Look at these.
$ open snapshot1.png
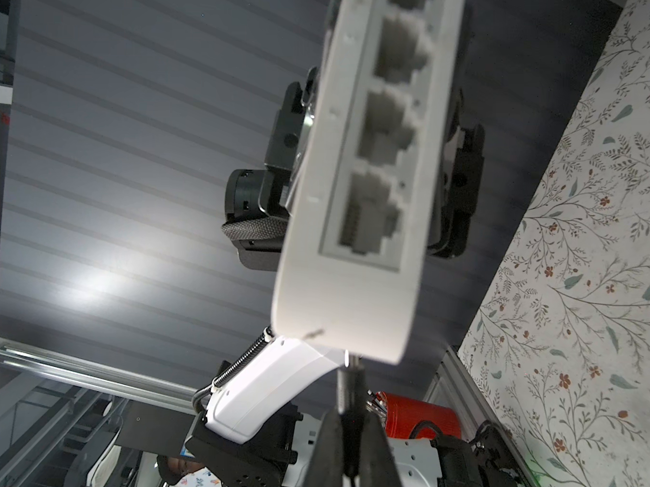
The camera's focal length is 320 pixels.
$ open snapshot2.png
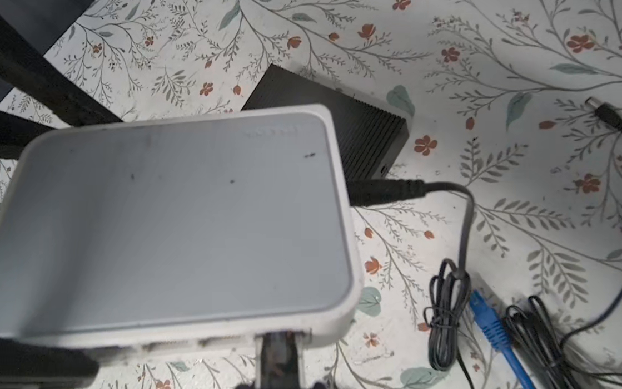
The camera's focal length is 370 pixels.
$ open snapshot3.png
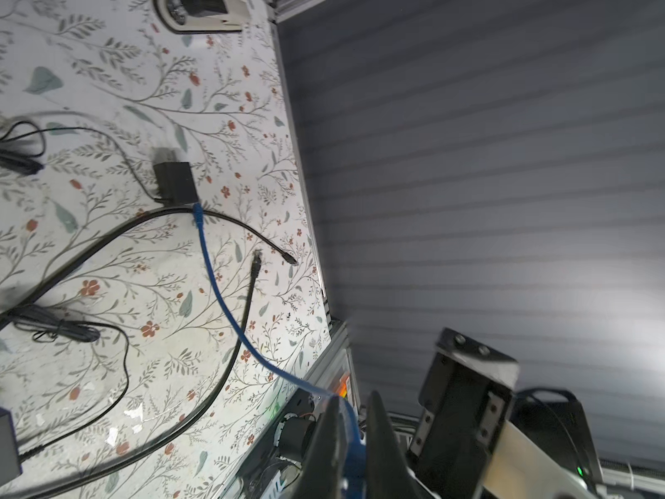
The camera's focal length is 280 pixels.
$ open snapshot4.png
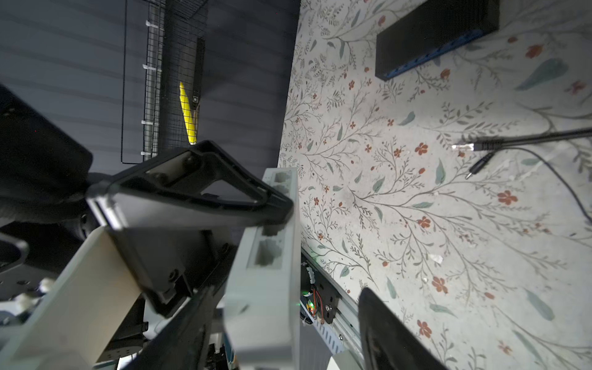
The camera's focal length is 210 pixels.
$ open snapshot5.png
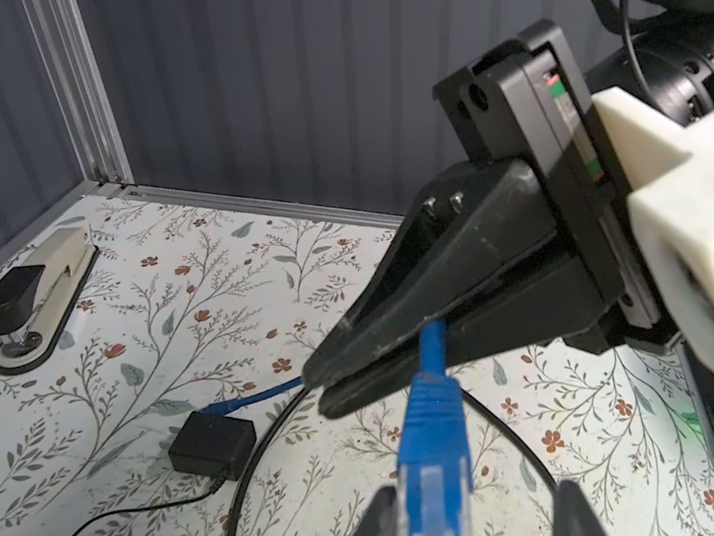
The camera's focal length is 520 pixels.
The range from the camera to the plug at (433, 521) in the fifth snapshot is 8.6 cm.
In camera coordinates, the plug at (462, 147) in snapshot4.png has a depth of 25.0 cm.
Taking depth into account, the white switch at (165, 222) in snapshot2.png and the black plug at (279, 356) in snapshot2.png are 4.5 cm apart.
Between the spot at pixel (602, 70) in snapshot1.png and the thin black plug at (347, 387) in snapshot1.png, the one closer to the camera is the thin black plug at (347, 387) in snapshot1.png.
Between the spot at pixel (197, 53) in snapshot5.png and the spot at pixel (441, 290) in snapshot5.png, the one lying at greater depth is the spot at pixel (197, 53) in snapshot5.png.
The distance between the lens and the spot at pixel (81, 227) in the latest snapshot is 62.7 cm.
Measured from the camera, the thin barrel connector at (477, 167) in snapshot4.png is 23.2 cm away.
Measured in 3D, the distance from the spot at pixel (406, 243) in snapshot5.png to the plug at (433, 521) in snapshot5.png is 9.6 cm.
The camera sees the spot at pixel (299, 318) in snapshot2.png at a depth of 8.9 cm.
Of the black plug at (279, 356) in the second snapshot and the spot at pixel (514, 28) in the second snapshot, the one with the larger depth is the spot at pixel (514, 28) in the second snapshot.
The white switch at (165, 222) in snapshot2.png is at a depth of 10.2 cm.
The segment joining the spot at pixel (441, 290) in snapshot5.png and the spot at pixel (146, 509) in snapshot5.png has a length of 35.8 cm.
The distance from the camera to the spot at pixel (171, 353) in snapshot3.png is 36.9 cm.
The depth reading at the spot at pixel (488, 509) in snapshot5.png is 39.6 cm.
